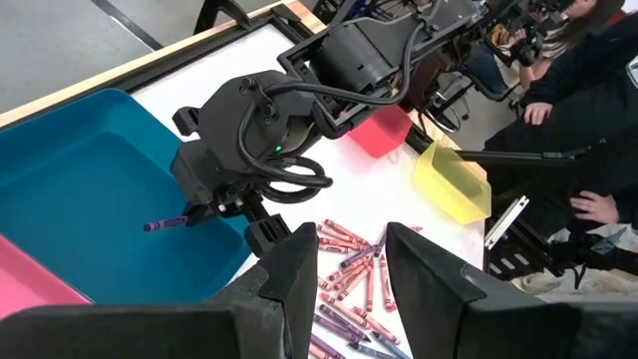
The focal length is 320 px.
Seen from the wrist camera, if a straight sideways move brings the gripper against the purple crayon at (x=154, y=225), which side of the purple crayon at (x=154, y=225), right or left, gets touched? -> right
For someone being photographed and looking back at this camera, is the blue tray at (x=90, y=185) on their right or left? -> right
